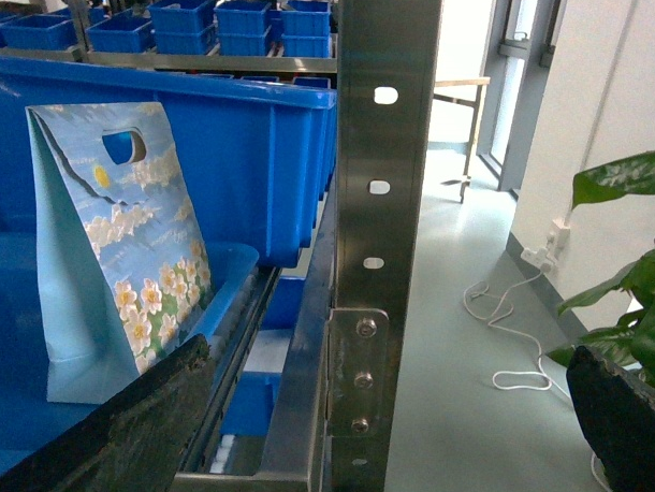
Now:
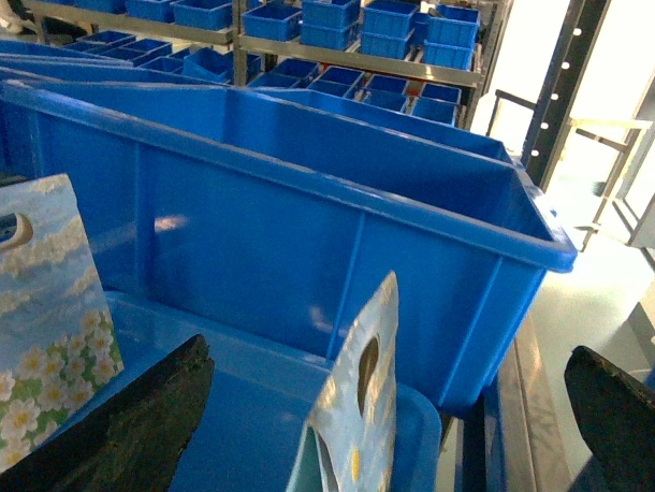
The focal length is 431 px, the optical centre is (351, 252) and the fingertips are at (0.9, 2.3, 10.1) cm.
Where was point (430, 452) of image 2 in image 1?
[245, 268]
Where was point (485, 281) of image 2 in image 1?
[268, 131]
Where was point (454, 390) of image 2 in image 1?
[277, 239]
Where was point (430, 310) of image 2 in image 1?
[236, 170]
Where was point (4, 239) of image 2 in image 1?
out of view
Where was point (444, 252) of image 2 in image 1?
[231, 116]
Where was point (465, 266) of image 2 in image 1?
[251, 126]
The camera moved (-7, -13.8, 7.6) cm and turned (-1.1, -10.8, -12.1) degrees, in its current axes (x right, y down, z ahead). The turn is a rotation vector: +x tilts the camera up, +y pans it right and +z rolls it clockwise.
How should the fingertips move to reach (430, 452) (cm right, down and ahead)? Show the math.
Same point in image 1: (245, 268)
Lens distortion: small
Corrected for the turn = (245, 268) rotated by (1.1, 10.8, 12.1) degrees = (328, 246)
Parallax in y = 246 - 452 = -206 px
Pixels from centre = 246 - 252 = -6 px
Depth = (focal length * move down - pixels from centre * move ahead) / parallax = (431 * (-13.8) - (-6) * 7.6) / (-206) = (-5947.8 - (-45.6)) / (-206) = -5902.2 / (-206) = 28.7 cm
Right of the camera = (x - centre x) * depth / focal length = (430 - 351) * 28.7 / 431 = 5.3 cm
Down from the camera = (y - centre y) * depth / focal length = (452 - 252) * 28.7 / 431 = 13.3 cm
Offset = (right, down, depth) - fingertips = (5.3, 13.3, 28.7) - (0.9, 2.3, 10.1) = (4.4, 11.0, 18.6) cm
Between the fingers? no
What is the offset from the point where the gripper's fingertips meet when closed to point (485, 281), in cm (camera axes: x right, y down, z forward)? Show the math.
Same point in image 1: (268, 131)
Lens distortion: small
Corrected for the turn = (268, 131) rotated by (1.1, 10.8, 12.1) degrees = (377, 118)
Parallax in y = 118 - 281 = -163 px
Pixels from centre = 118 - 252 = -134 px
Depth = (focal length * move down - pixels from centre * move ahead) / parallax = (431 * (-13.8) - (-134) * 7.6) / (-163) = (-5947.8 - (-1018.4)) / (-163) = -4929.4 / (-163) = 30.2 cm
Right of the camera = (x - centre x) * depth / focal length = (485 - 351) * 30.2 / 431 = 9.4 cm
Down from the camera = (y - centre y) * depth / focal length = (281 - 252) * 30.2 / 431 = 2.0 cm
Offset = (right, down, depth) - fingertips = (9.4, 2.0, 30.2) - (0.9, 2.3, 10.1) = (8.5, -0.3, 20.1) cm
Between the fingers? no
